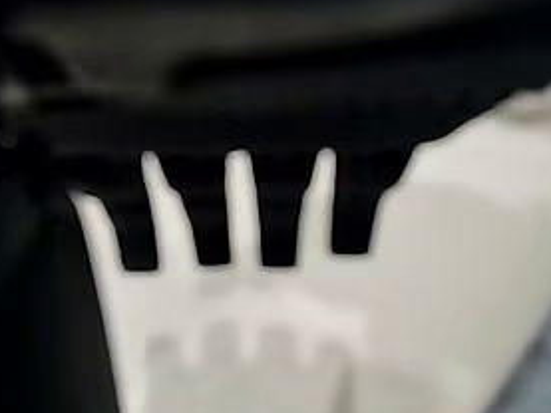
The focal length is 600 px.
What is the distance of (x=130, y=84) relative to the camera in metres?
0.06

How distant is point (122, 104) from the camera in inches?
2.56

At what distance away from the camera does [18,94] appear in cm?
6.3

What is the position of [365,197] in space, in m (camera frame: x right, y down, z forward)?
(0.019, -0.002, 0.129)

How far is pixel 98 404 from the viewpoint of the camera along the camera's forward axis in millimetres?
86

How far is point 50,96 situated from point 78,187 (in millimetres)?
29

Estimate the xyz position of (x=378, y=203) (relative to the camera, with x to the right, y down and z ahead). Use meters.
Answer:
(0.023, 0.000, 0.132)

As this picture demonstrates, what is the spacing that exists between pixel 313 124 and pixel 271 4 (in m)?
0.02

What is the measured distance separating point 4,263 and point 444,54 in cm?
5.2

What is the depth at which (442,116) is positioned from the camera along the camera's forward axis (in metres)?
0.07

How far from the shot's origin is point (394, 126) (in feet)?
0.24

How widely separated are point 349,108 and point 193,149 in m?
0.02

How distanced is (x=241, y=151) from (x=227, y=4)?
25 mm

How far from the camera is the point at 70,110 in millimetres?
66

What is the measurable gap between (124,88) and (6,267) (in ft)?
0.08

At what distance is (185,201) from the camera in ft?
0.40

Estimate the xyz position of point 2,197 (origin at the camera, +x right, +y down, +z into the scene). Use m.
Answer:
(-0.030, -0.001, 0.067)

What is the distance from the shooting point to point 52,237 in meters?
0.07
